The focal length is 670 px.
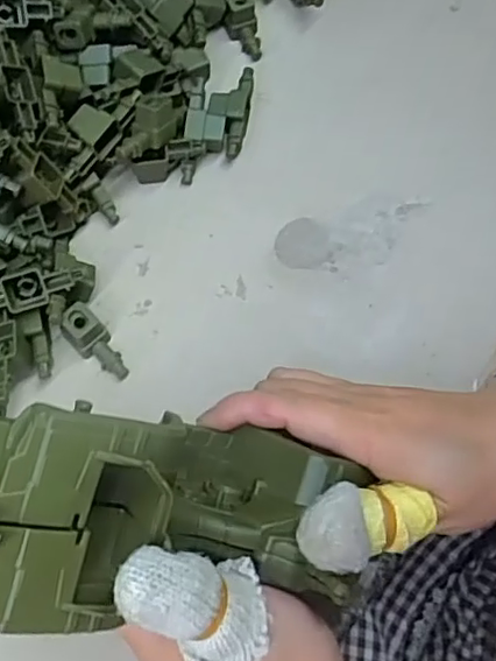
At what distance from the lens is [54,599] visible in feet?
0.737

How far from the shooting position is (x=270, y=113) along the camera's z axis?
44.7 cm

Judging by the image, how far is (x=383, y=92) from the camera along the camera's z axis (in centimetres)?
46.2

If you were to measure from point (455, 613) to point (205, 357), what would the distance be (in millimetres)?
217

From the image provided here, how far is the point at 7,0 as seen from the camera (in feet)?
1.235

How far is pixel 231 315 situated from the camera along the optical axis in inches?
15.50

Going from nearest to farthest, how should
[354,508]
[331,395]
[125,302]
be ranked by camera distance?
[354,508] < [331,395] < [125,302]

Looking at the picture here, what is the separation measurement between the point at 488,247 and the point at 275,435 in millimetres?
207

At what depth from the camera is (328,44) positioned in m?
0.470

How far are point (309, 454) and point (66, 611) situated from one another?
11.0 cm

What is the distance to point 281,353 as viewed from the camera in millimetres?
391

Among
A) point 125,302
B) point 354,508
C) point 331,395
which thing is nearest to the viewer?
point 354,508

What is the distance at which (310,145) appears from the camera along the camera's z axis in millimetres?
442

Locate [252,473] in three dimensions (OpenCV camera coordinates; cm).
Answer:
(0.0, 6.1, 29.3)

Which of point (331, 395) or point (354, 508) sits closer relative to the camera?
point (354, 508)

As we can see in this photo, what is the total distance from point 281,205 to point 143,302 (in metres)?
0.106

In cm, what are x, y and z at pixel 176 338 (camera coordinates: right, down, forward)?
(-4.3, 0.4, 38.6)

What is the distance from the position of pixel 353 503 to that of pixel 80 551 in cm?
10.2

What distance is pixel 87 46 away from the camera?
0.409 m

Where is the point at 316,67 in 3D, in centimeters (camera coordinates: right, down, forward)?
(4.3, -18.0, 46.3)

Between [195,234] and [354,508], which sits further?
[195,234]

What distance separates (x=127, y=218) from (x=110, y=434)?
0.213 m
